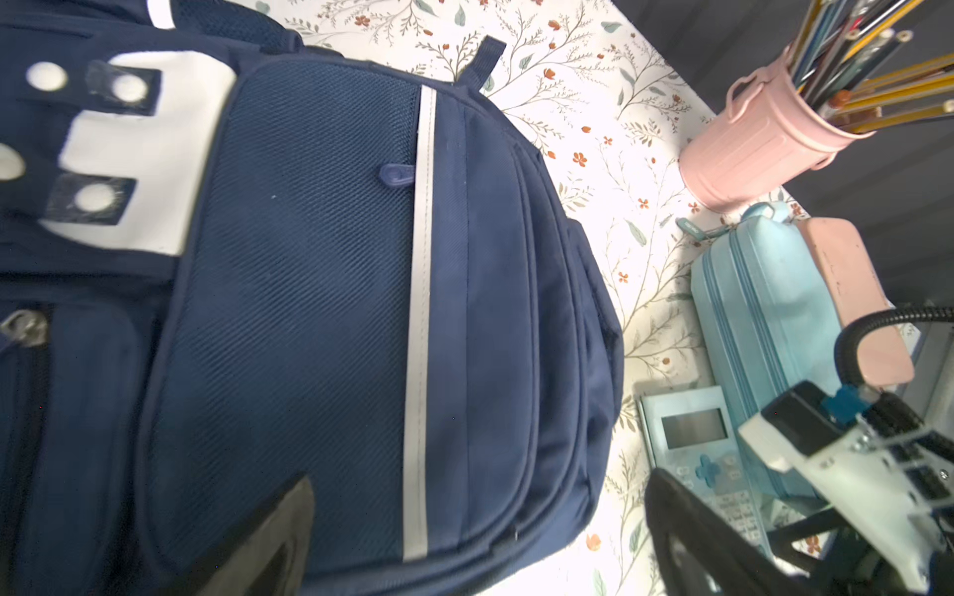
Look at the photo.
tool tip to the bag located at 760,292 = 0.30m
